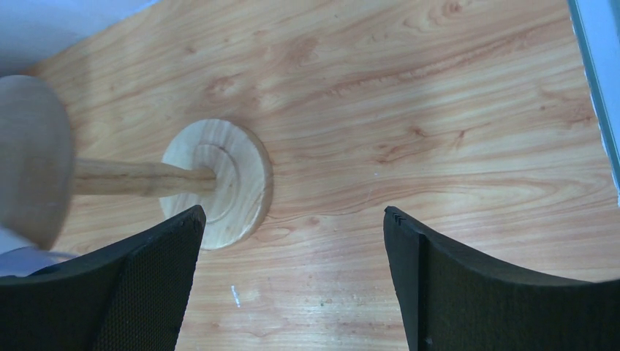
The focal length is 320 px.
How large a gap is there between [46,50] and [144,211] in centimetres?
33.2

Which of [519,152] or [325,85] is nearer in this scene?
[519,152]

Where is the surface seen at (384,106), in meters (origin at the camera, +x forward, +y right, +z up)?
(0.321, 0.079, 0.069)

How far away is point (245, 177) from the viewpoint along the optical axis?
0.347 m

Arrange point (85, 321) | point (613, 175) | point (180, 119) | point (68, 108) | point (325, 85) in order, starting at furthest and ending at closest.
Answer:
point (68, 108) > point (180, 119) > point (325, 85) > point (613, 175) > point (85, 321)

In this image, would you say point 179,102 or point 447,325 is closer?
point 447,325

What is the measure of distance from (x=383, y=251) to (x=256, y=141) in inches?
7.21

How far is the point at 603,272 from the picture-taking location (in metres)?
0.252

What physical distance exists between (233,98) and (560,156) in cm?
33.9

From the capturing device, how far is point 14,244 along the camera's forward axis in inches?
6.33

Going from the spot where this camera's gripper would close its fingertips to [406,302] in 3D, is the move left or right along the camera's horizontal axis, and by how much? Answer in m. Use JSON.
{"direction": "right", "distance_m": 0.042}

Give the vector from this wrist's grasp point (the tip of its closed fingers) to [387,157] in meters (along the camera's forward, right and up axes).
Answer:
(0.168, 0.088, 0.036)

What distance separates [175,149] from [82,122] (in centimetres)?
21.7

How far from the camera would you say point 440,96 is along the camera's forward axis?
301 millimetres

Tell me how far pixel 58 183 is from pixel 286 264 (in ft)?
0.762

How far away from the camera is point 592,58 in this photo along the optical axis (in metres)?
0.270

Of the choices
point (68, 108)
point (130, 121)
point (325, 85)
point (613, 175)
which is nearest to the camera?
point (613, 175)

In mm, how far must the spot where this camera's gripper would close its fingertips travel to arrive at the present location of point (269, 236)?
221

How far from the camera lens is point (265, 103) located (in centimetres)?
37.1

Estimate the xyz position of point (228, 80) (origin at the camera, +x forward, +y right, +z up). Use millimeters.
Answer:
(390, -98, 116)

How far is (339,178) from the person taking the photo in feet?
1.097

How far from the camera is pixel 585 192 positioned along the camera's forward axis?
258mm

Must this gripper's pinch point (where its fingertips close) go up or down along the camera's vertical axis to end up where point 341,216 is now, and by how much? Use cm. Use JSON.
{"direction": "down", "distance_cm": 2.5}

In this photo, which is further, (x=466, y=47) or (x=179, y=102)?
(x=179, y=102)

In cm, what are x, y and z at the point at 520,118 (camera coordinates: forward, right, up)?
(27.7, 19.0, 4.9)

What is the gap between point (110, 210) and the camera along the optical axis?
1.494ft

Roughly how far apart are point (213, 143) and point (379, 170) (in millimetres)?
191
